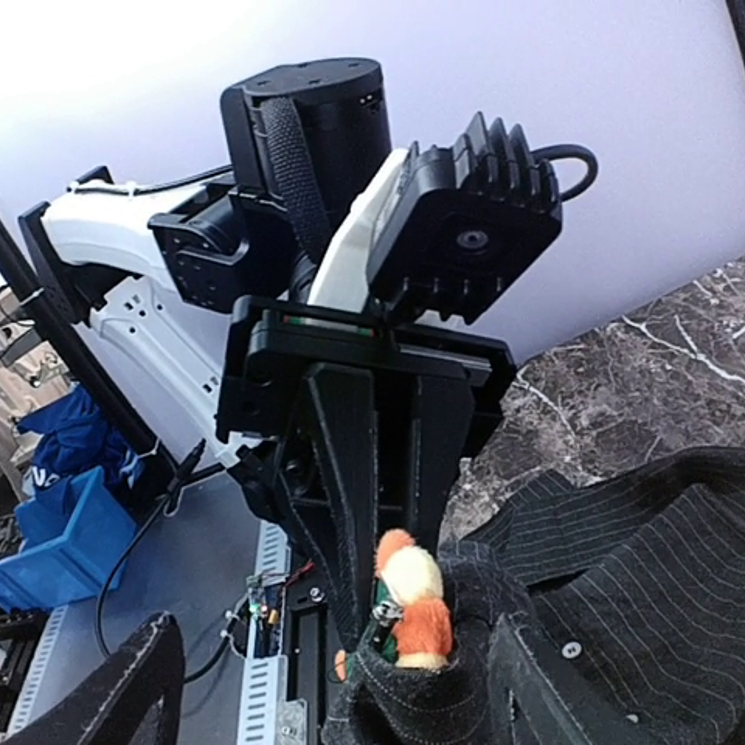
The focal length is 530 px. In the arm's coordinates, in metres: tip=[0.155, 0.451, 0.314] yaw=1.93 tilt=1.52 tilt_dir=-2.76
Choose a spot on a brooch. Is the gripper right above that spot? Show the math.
Brooch: at (387, 612)
Spot straight below the gripper: (376, 685)
Gap right in the image ≈ 0.004 m
Gap up in the image ≈ 0.017 m
Image right, in the arm's axes = (cos(yaw), sin(yaw)) = (cos(1.93), sin(1.93)) = (-0.352, 0.936)
Image up, in the arm's axes = (-sin(yaw), cos(yaw)) = (-0.936, -0.352)
Move = gap right × image right + gap up × image up = 0.004 × (-0.352, 0.936) + 0.017 × (-0.936, -0.352) = (-0.017, -0.002) m
New position = tip + move = (0.155, 0.451) + (-0.017, -0.002) = (0.138, 0.449) m
Distance to move = √((-0.017)² + (-0.002)²) = 0.017 m
Lined up (within 0.02 m)? 0.017 < 0.02, so yes
